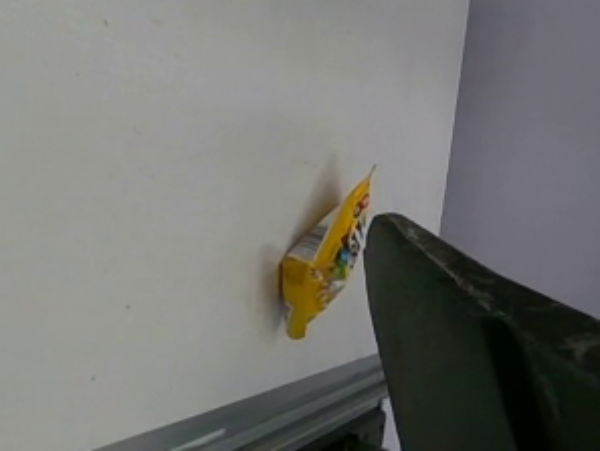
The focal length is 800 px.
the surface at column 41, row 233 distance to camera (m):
0.325
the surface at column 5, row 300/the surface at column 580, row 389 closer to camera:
surface at column 580, row 389
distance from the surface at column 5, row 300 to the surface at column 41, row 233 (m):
0.032
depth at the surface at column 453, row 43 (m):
0.816
